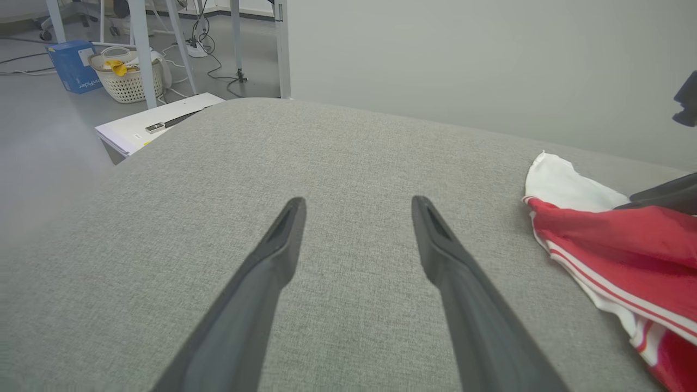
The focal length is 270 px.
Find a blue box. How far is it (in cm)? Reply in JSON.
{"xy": [68, 53], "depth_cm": 93.1}
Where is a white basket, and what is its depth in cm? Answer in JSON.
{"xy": [122, 86], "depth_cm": 93.3}
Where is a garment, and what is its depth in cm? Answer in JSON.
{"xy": [625, 249], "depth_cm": 18.4}
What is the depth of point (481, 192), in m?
0.25
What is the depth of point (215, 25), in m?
2.02
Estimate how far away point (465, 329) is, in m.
0.06
